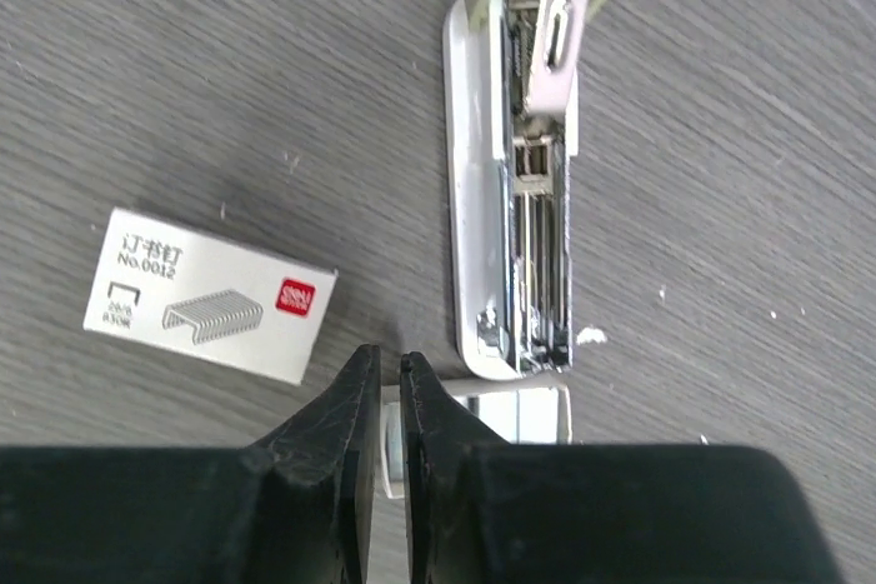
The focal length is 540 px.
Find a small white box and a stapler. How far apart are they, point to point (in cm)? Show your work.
Small white box: at (199, 297), depth ≈ 13.2 cm
Stapler: at (511, 38), depth ≈ 11.9 cm
Difference across the image ≈ 9.3 cm
Depth difference = 13.2 - 11.9 = 1.3 cm
Straight-line distance = √(difference across the image² + depth difference²) = √(9.3² + 1.3²) = 9.4 cm
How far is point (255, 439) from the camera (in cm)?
15.9
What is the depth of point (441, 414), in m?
0.096
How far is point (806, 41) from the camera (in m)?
0.164
